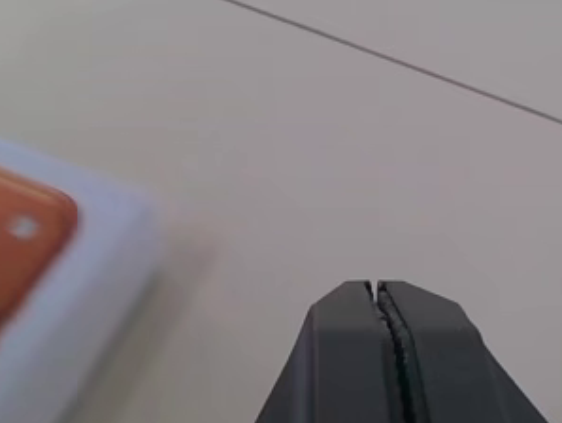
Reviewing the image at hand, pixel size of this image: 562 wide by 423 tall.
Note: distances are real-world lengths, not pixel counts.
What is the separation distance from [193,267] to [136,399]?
0.04 metres

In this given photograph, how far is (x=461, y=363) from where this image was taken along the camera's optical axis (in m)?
0.07

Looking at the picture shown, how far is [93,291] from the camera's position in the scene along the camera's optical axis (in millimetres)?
175

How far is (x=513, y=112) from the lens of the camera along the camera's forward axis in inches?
10.31

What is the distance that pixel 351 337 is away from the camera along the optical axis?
75 mm

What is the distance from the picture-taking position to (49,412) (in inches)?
6.69

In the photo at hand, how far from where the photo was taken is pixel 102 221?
18.5cm

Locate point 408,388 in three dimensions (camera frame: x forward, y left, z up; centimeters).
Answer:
(6.9, -1.2, -1.7)

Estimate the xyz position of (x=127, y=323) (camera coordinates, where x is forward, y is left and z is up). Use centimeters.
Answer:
(19.5, 4.0, -2.9)

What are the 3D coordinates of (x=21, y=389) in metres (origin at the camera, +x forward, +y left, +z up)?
(0.159, 0.056, -0.038)

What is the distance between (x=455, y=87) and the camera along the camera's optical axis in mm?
271

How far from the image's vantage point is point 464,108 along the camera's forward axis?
26.3 cm

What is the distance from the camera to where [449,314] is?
8.0cm
